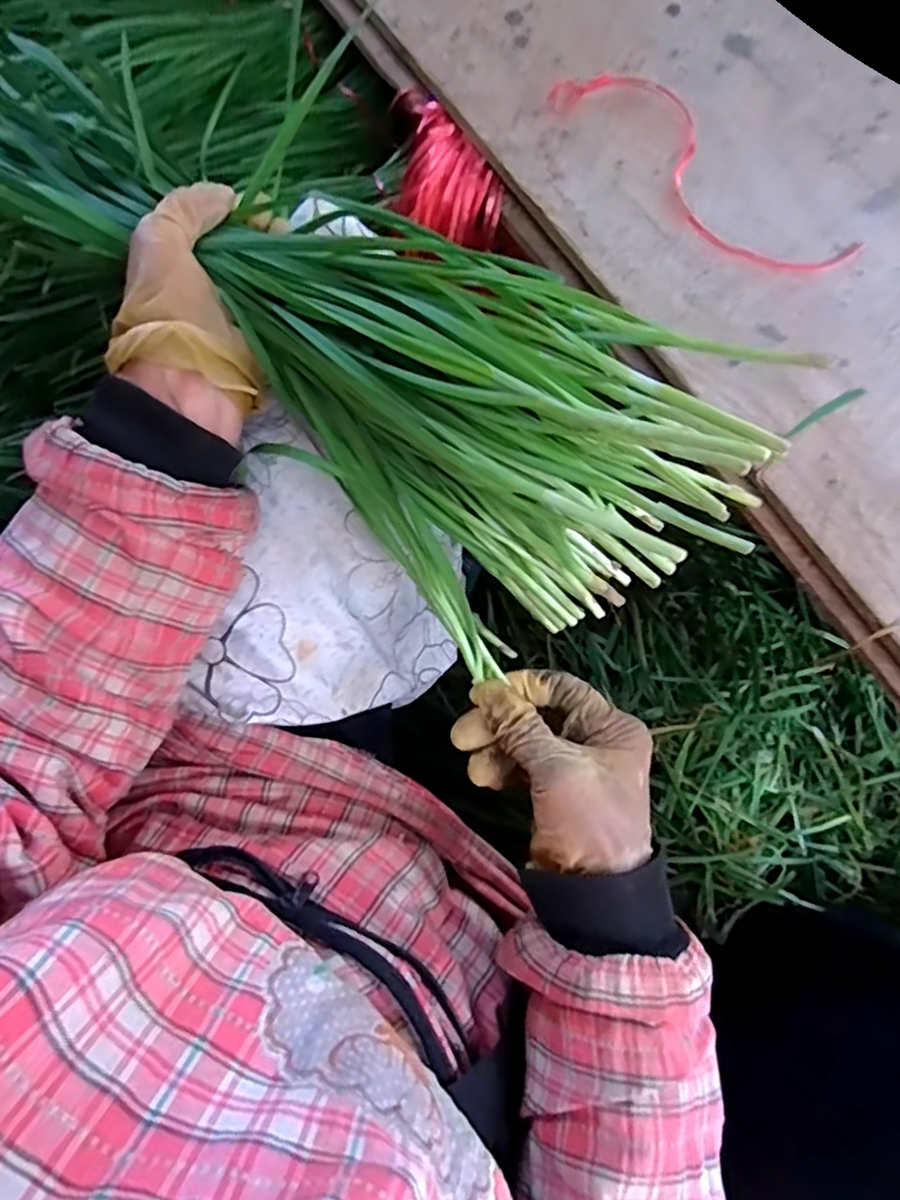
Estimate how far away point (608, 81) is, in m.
0.442
